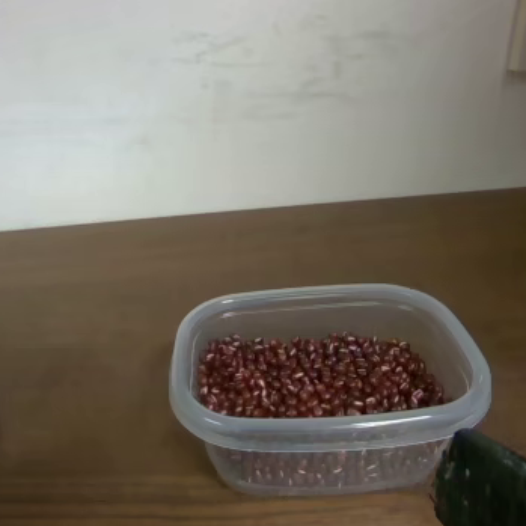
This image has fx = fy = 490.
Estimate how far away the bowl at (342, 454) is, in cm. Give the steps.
Real span ~ 15.4 cm
Edge pixels: (171, 400), (490, 380)
Apparent span = sqrt((490 - 171)**2 + (400 - 380)**2) = 320 px
Depth = focal length * real span / apparent span = 490 * 15.4 / 320 = 23.6 cm
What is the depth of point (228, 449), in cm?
24.0
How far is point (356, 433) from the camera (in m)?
0.217
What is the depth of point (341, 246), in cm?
51.7
